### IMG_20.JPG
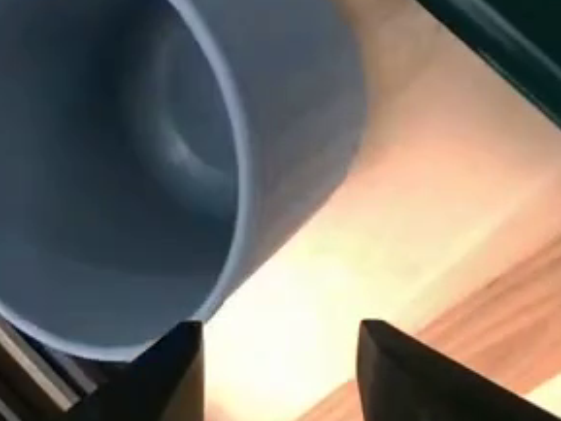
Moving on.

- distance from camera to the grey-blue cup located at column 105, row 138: 19.0 cm
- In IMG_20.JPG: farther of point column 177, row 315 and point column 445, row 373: Point column 177, row 315
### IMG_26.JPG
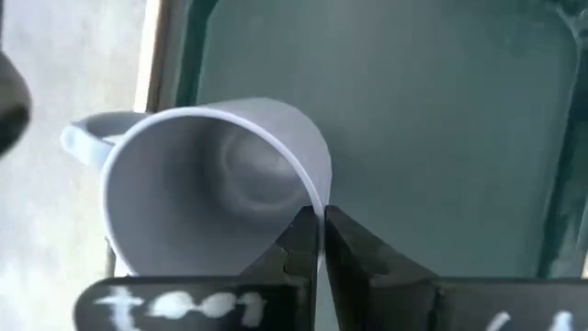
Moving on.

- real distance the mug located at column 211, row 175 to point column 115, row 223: 6.3 cm
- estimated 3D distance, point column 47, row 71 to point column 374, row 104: 154.0 cm
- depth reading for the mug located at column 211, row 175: 17.3 cm
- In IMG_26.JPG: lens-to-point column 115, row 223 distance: 11.7 cm
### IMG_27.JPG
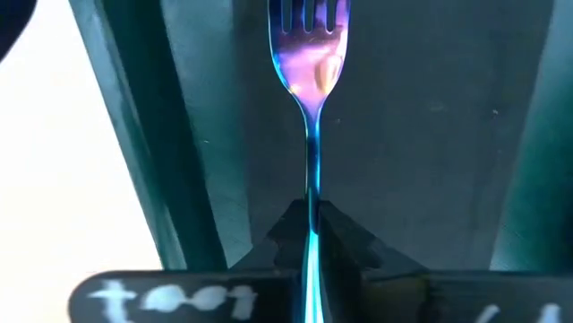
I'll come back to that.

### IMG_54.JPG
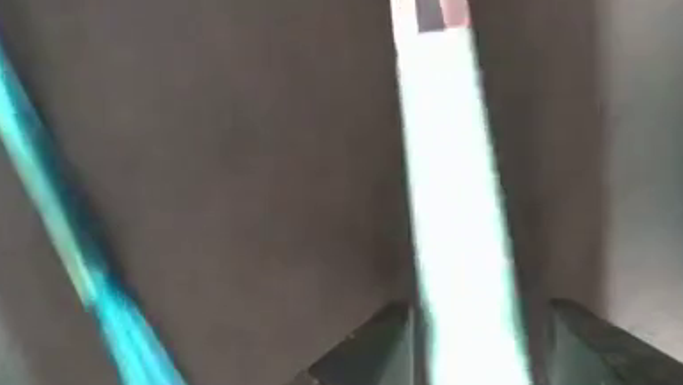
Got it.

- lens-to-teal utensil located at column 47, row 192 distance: 11.8 cm
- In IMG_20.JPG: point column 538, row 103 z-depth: 15.1 cm
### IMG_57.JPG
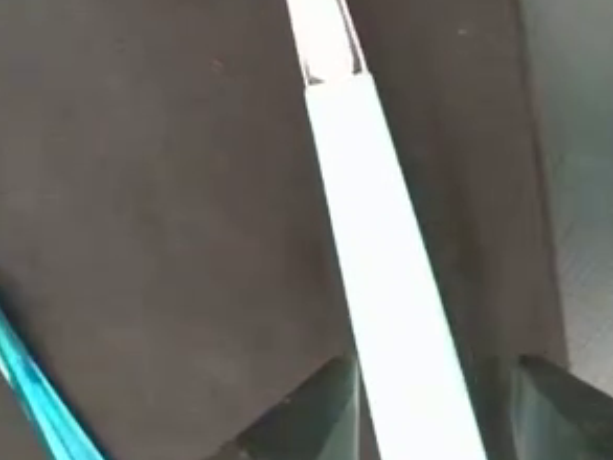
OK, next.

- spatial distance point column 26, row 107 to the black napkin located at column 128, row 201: 2.2 cm
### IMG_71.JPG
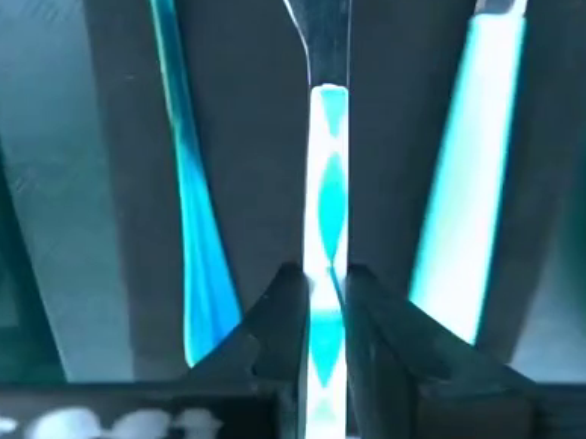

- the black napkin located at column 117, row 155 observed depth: 13.4 cm
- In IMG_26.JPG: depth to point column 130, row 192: 12.3 cm
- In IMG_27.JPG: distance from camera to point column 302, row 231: 7.8 cm
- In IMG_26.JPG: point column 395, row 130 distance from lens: 25.3 cm
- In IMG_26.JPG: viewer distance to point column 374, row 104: 25.4 cm
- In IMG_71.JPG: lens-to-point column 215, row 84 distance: 12.3 cm
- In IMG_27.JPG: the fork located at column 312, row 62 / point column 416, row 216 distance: 9.7 cm
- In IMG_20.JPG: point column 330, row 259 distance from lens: 20.9 cm
